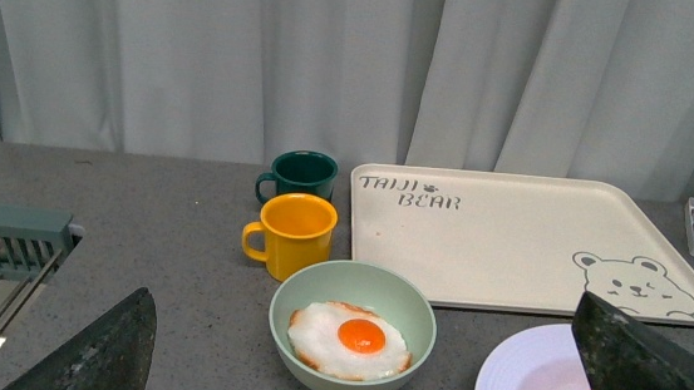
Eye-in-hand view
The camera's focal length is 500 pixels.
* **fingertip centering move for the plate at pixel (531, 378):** Right 7 inches, down 10 inches.
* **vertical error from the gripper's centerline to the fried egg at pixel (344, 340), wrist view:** Down 9 inches.
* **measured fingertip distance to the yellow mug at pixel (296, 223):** 17 inches.
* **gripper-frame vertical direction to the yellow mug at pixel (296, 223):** Down.
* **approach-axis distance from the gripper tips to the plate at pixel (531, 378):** 8 inches.
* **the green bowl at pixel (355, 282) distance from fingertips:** 14 inches.
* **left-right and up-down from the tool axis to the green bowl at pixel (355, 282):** Right 1 inch, down 9 inches.
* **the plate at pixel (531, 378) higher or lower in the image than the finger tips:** Lower.
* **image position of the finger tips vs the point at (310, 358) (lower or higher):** Higher.
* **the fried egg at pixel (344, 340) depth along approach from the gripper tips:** 9 inches.
